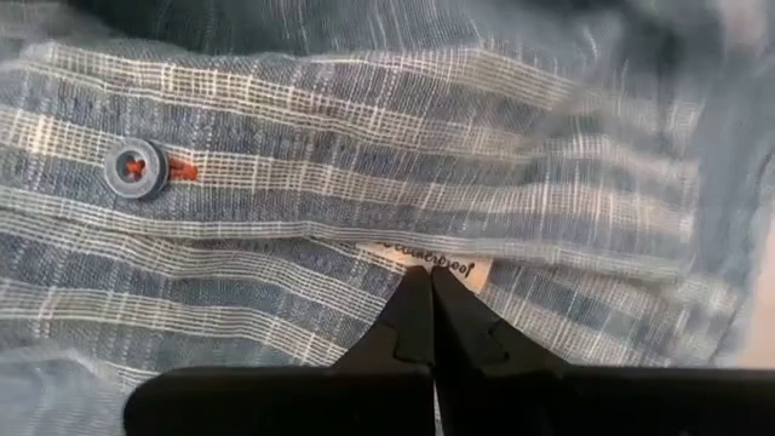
the button located at 136,161 to the cloth located at 583,193 dist: 12.4 cm
the button located at 136,161 span across: 1.7 cm
